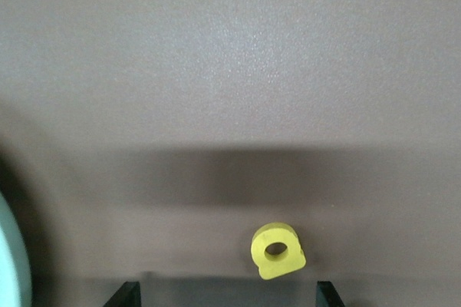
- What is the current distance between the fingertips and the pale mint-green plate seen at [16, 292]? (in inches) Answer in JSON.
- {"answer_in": 3.9}
